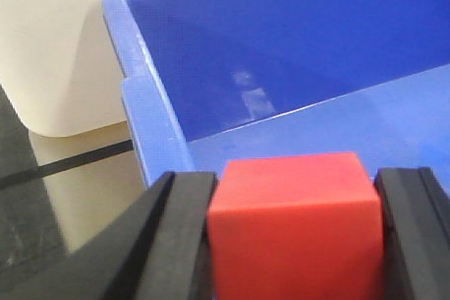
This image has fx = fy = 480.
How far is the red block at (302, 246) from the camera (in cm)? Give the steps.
True size ≈ 3.3 cm
Edges: (211, 249), (383, 244)
Apparent size = √((383 - 211)² + (249 - 244)²) = 172 px
Depth = focal length · true size / apparent size = 480 · 3.3 / 172 = 9.2 cm
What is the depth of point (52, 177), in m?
0.46
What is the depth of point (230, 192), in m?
0.10
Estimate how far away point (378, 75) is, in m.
0.54
